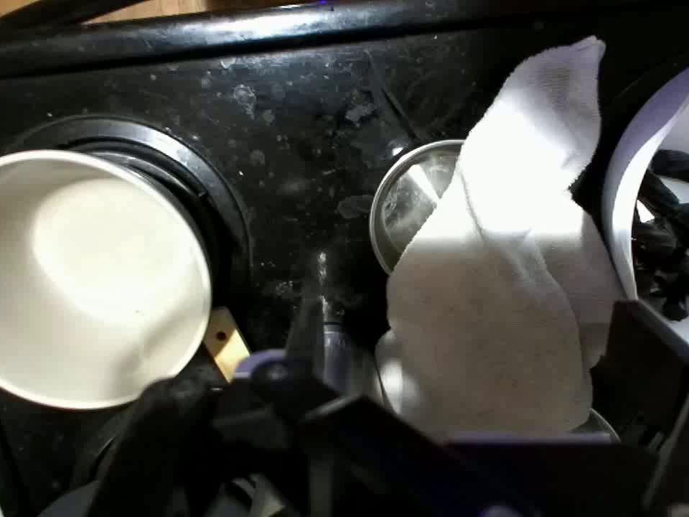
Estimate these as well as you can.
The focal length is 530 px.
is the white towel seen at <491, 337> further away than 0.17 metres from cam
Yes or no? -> Yes.
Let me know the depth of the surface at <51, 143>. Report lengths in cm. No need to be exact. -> 37 centimetres.
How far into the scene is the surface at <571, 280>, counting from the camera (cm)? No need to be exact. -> It's roughly 33 centimetres from the lens.
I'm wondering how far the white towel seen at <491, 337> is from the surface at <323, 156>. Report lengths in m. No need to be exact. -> They're about 0.17 metres apart.
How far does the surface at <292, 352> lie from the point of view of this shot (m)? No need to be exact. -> About 0.13 metres from the camera.
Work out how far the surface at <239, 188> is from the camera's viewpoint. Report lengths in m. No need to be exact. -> It's roughly 0.38 metres from the lens.
